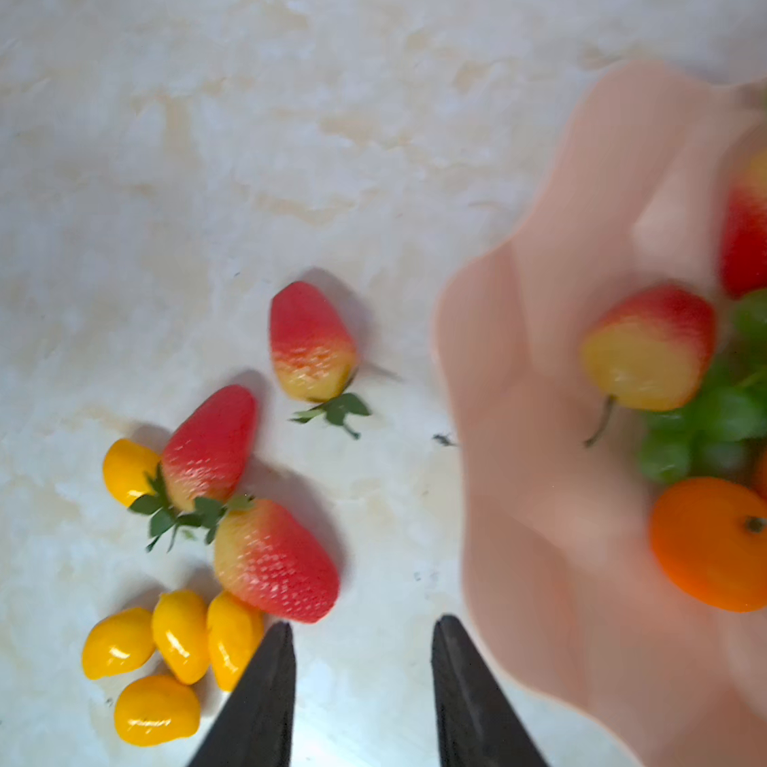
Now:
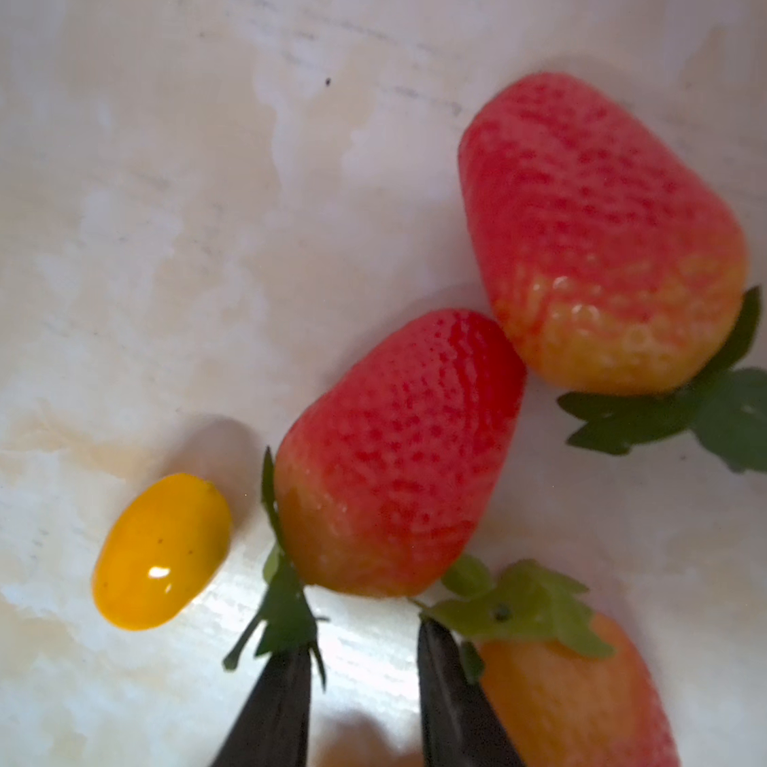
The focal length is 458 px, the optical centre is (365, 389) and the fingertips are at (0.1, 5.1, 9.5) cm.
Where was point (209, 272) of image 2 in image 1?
[177, 345]
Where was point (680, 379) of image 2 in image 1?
[324, 395]
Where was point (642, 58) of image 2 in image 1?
[355, 276]
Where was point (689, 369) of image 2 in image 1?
[327, 391]
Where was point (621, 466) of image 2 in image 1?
[334, 444]
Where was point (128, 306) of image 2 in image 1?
[142, 357]
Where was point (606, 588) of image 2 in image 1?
[325, 505]
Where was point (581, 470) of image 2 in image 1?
[317, 446]
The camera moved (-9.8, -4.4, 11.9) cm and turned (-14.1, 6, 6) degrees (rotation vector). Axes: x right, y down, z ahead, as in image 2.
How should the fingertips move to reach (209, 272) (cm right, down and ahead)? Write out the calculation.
In image 1: (177, 345)
Lens distortion: small
With the camera's turn undone = (177, 345) rotated by (14.1, -6, -6) degrees = (96, 246)
Disparity in x = 96 − 209 = -113 px
Pixels from centre = 96 − 365 = -269 px
Depth = (focal length × move right − pixels from centre × move ahead) ÷ disparity = (458 × (-9.8) − (-269) × 11.9) ÷ (-113) = (-4488.4 − (-3201.1)) ÷ (-113) = -1287.3 ÷ (-113) = 11.4 cm
Right of the camera ≈ -3.9 cm
Down from the camera ≈ -2.7 cm
From the fingertips = (right, down, depth) − fingertips = (-3.9, -2.7, 11.4) − (0.1, 5.1, 9.5) = (-4.0, -7.8, 1.9) cm
Between the fingers? no
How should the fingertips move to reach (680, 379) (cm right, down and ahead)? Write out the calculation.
In image 1: (324, 395)
Lens distortion: small
With the camera's turn undone = (324, 395) rotated by (14.1, -6, -6) degrees = (268, 287)
Disparity in x = 268 − 680 = -412 px
Pixels from centre = 268 − 365 = -97 px
Depth = (focal length × move right − pixels from centre × move ahead) ÷ disparity = (458 × (-9.8) − (-97) × 11.9) ÷ (-412) = (-4488.4 − (-1154.3)) ÷ (-412) = -3334.1 ÷ (-412) = 8.1 cm
Right of the camera = (x − centre x) × depth ÷ focal length = (680 − 365) × 8.1 ÷ 458 = 5.6 cm
Down from the camera = (y − centre y) × depth ÷ focal length = (379 − 389) × 8.1 ÷ 458 = -0.2 cm
From the fingertips = (right, down, depth) − fingertips = (5.6, -0.2, 8.1) − (0.1, 5.1, 9.5) = (5.5, -5.3, -1.4) cm
Between the fingers? no
